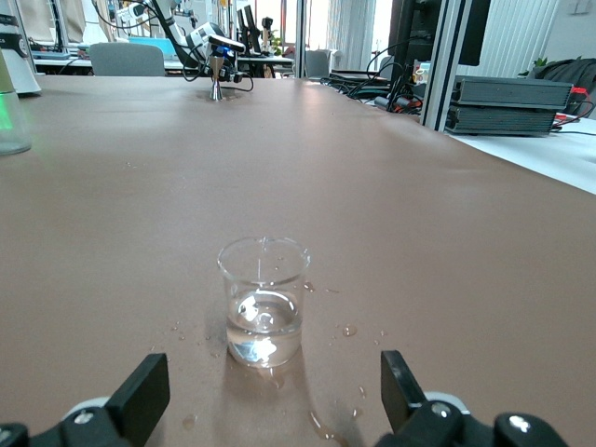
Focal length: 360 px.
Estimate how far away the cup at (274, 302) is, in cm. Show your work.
Physical size ≈ 5.2 cm
Opposite edges: (227, 302), (302, 302)
Size in pixels = 302 − 227 = 75 px
Distance from the camera = focal length × physical size ÷ size in pixels = 360 × 5.2 ÷ 75 = 25.0 cm
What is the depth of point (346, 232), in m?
0.357
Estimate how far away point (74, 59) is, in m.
2.505
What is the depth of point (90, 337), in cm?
22.0
